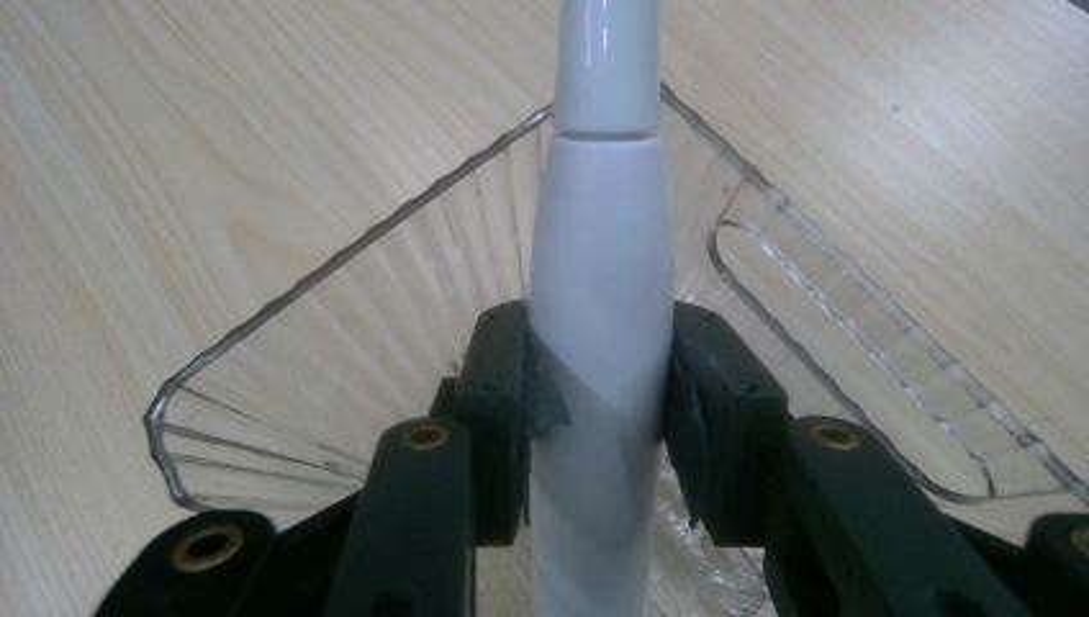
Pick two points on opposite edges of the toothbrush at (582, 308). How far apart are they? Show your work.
True span ≈ 2.3 cm
Edges: (530, 308), (671, 308)
Span in the image = 671 - 530 = 141 px
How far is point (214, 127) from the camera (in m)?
0.23
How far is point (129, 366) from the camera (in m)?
0.19
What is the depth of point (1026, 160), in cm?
22.7
